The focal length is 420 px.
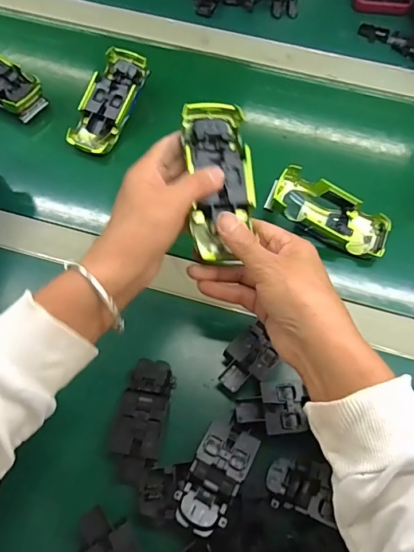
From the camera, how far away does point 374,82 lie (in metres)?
0.56

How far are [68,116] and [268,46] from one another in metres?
0.29

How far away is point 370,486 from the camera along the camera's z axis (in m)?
0.24

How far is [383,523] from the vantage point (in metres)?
0.24

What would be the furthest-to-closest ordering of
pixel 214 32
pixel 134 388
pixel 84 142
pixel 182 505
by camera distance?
pixel 214 32, pixel 84 142, pixel 134 388, pixel 182 505

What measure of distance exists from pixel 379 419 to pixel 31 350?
219 mm

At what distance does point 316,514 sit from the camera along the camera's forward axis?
31.2 centimetres

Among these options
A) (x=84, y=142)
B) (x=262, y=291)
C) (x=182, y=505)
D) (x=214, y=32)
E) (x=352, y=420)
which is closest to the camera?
(x=352, y=420)

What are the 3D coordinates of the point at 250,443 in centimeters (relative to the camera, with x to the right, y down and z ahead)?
(3.6, 14.0, 34.9)

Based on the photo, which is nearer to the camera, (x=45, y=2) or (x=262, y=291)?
(x=262, y=291)

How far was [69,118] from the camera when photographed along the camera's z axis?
58.0 centimetres

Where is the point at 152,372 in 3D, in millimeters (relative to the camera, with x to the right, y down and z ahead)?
(-49, 86, 373)

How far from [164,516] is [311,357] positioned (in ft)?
0.60

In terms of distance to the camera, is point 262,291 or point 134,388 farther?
point 134,388

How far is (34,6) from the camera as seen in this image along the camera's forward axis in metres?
0.62

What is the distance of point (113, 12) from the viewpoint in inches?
23.35

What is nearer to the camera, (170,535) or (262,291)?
(262,291)

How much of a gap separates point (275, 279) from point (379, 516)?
0.500 feet

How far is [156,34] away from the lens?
23.28 inches

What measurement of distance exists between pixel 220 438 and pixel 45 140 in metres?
0.45

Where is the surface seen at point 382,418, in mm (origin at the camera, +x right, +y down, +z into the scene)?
(102, 82, 243)

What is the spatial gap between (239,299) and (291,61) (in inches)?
15.43

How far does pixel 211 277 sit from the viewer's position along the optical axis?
34.4cm
